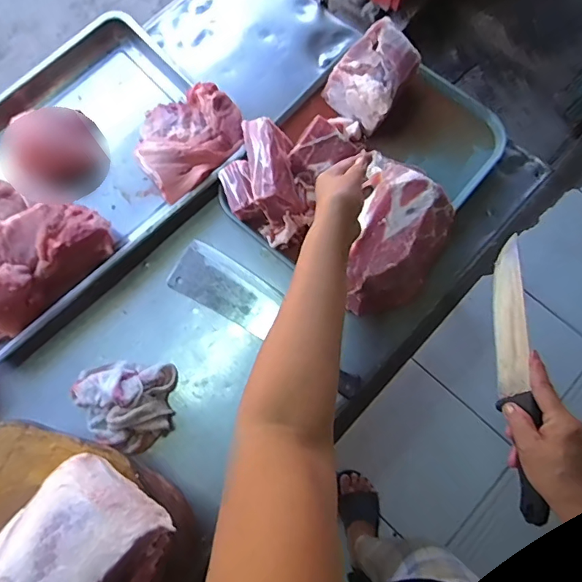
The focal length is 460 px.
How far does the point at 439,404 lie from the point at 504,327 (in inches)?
34.70

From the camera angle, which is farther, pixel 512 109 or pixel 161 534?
pixel 512 109

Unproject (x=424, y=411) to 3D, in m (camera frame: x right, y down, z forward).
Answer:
(0.401, 0.362, 1.378)

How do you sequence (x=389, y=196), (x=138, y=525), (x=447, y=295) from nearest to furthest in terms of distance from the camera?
(x=138, y=525) → (x=389, y=196) → (x=447, y=295)

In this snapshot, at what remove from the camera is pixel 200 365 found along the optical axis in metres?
0.745

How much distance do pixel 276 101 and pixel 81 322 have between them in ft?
1.706

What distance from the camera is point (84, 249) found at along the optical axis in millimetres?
728

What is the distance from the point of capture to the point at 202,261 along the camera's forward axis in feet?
2.524

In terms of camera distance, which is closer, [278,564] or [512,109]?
[278,564]

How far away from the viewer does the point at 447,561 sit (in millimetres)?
703

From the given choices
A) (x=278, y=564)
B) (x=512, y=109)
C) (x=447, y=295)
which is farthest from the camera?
(x=512, y=109)

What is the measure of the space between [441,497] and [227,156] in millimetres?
1125

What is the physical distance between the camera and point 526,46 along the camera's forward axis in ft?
5.495

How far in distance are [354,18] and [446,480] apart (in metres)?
1.625

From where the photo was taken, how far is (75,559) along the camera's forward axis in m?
0.468

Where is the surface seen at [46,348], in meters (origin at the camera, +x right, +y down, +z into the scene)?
(-0.395, 0.093, 0.740)

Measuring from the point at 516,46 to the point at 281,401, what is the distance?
1854 mm

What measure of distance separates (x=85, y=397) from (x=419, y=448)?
1010 millimetres

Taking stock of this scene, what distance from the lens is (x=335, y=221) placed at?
18.42 inches

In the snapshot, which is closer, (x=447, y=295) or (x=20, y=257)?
(x=20, y=257)

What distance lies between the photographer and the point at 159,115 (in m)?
0.811

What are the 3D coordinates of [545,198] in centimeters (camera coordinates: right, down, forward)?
(82.2, -29.8, 147.9)

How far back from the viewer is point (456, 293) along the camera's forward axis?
4.651 ft
